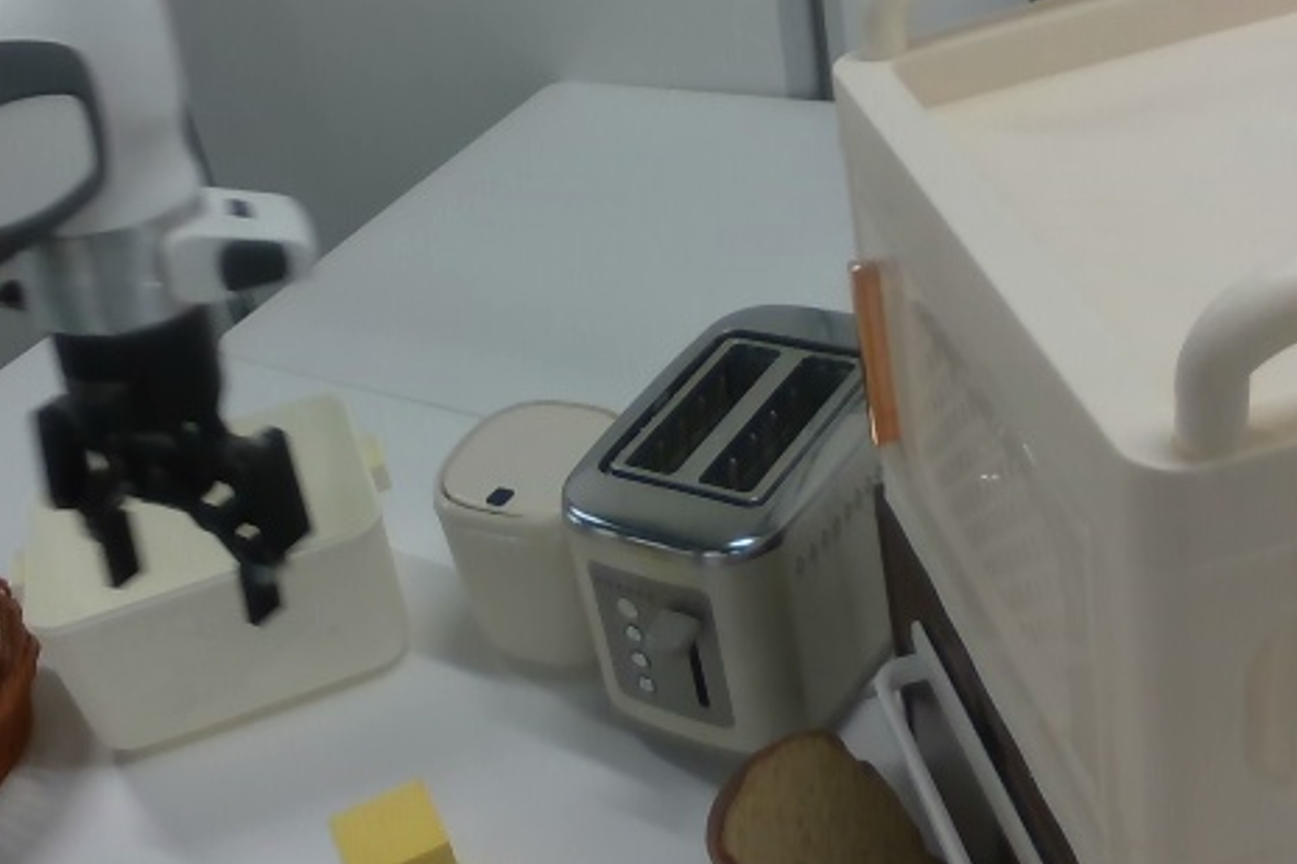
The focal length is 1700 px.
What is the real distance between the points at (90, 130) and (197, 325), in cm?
12.4
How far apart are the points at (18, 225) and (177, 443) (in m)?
0.17
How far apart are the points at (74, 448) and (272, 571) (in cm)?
12.4
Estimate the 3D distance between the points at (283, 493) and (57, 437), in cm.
13.0
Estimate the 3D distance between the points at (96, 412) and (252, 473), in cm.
7.7
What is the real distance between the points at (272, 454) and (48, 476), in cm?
14.1
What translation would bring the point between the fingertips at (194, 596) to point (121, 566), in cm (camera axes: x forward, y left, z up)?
1.3, 4.0, 1.4
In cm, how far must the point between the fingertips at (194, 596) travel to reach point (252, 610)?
5.1
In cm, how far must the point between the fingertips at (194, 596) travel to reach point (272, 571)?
6.1
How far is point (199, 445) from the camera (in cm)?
79.4
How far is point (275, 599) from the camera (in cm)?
83.4
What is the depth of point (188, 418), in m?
0.79
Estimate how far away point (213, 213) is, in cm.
76.3
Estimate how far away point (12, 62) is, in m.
0.66
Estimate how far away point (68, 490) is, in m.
0.86
